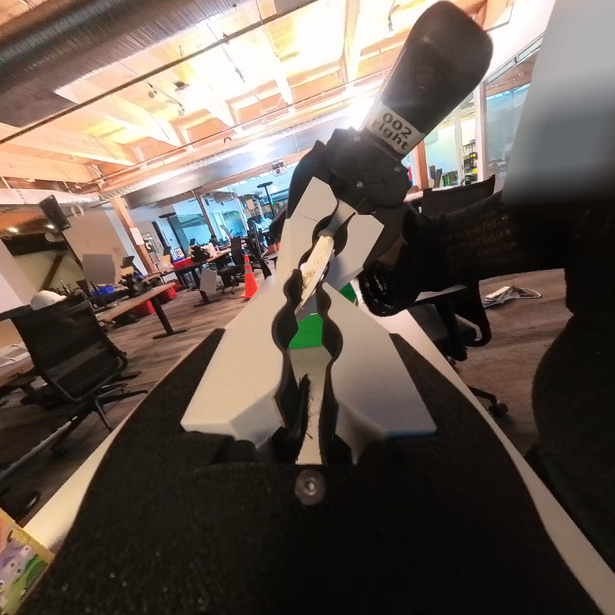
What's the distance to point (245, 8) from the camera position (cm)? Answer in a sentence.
The camera sees point (245, 8) at a depth of 259 cm.
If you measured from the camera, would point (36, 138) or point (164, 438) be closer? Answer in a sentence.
For point (36, 138) versus point (164, 438), closer to the camera is point (164, 438).
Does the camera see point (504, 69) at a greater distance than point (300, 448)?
yes
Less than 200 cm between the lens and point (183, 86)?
no
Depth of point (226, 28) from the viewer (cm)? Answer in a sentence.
The distance from the camera to point (226, 28) is 281 cm.
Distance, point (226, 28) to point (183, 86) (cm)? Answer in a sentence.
The distance separating point (226, 28) and point (183, 86) is roughly 106 cm.
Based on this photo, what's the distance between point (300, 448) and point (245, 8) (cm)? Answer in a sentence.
Measured in 3D, the distance from point (300, 448) to point (245, 8) is 394 cm.
